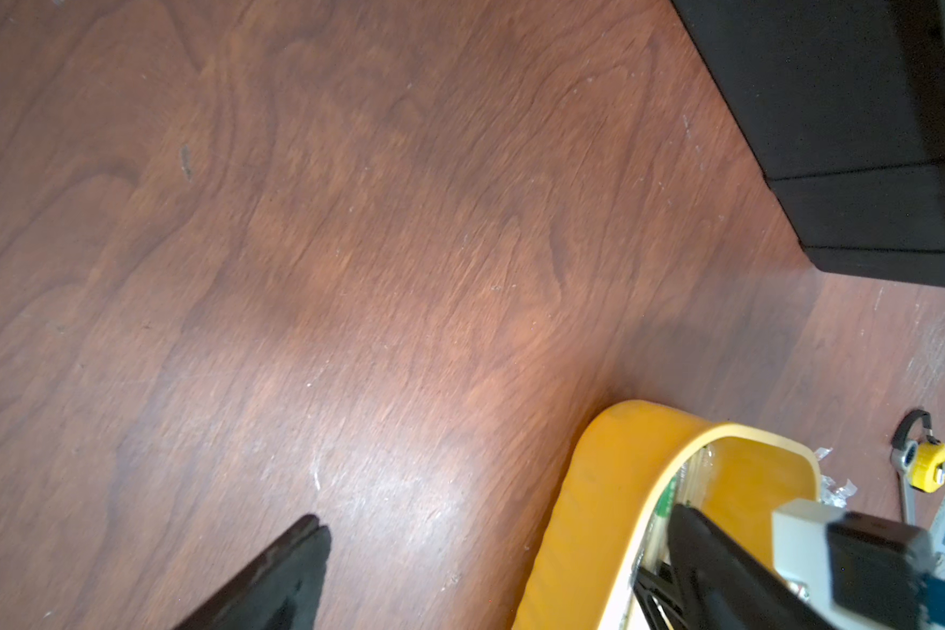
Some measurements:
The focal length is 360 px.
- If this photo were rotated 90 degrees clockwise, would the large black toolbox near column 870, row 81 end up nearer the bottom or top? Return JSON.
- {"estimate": "bottom"}
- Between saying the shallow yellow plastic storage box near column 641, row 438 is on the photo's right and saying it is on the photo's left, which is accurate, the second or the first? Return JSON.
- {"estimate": "the first"}
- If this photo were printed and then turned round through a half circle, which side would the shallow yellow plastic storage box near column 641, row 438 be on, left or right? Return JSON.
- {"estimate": "left"}
